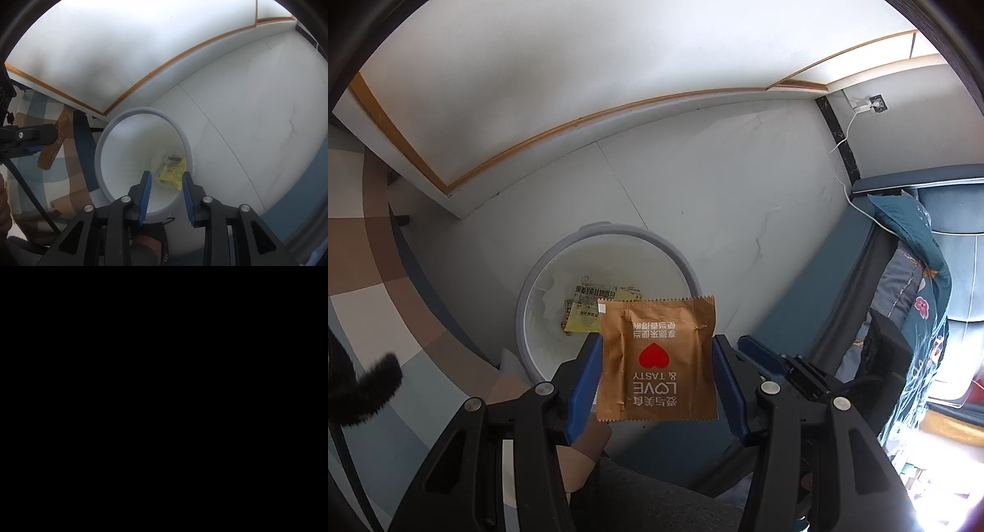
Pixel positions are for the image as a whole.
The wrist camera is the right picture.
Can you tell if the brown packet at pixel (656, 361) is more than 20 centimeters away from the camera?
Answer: no
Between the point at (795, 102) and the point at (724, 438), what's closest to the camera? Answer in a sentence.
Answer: Looking at the point at (795, 102) and the point at (724, 438), the camera sits closer to the point at (724, 438).
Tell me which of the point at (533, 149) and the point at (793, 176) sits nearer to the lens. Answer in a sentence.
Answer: Looking at the point at (533, 149) and the point at (793, 176), what sits nearer the lens is the point at (533, 149).
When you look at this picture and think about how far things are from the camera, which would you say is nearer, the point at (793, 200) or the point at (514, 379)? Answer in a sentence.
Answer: Of the point at (793, 200) and the point at (514, 379), the one in front from the camera's view is the point at (514, 379).
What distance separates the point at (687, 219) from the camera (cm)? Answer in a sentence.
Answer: From the viewpoint of this photo, the point at (687, 219) is 52.3 centimeters away.
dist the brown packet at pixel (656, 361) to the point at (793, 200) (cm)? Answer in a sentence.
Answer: The 3D distance between the brown packet at pixel (656, 361) and the point at (793, 200) comes to 78.7 centimeters.
